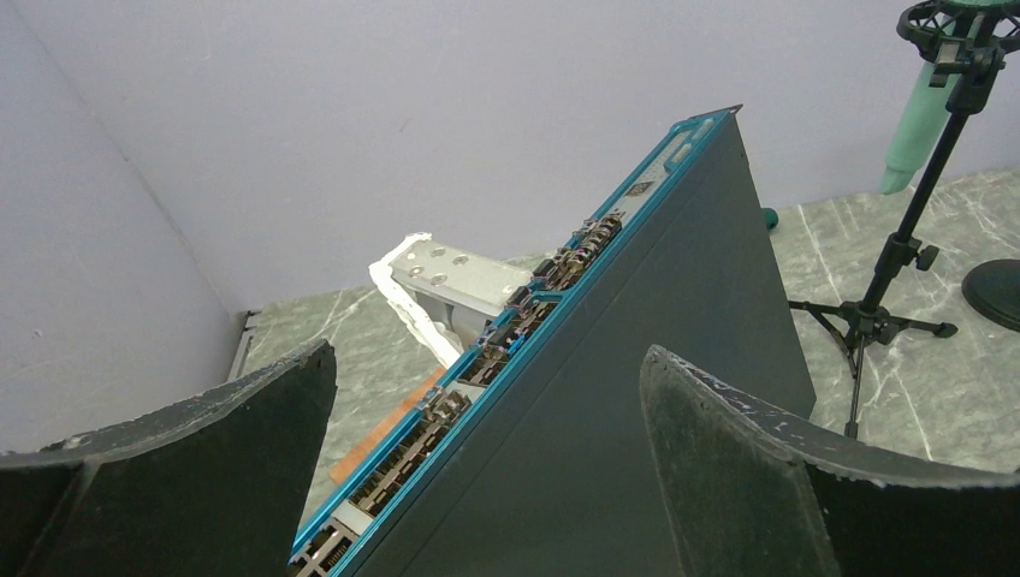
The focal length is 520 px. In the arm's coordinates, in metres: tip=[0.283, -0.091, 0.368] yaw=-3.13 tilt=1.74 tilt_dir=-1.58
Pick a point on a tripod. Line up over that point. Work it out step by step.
Tripod: at (968, 54)
Spot straight below the gripper: (523, 525)
Error right in the image ≈ 0.315 m
Error up in the image ≈ 0.273 m
Image right, in the arm's axes = (cos(yaw), sin(yaw)) = (cos(-3.13), sin(-3.13)) = (-1.000, -0.012)
Image up, in the arm's axes = (-sin(yaw), cos(yaw)) = (0.012, -1.000)
Move = error right × image right + error up × image up = 0.315 × (-1.000, -0.012) + 0.273 × (0.012, -1.000) = (-0.312, -0.277) m
Goal = tip + move = (0.283, -0.091) + (-0.312, -0.277) = (-0.029, -0.368) m
Length of the move = √((-0.312)² + (-0.277)²) = 0.417 m
Already lined up (within 0.02 m)? 0.417 ≥ 0.02, so no
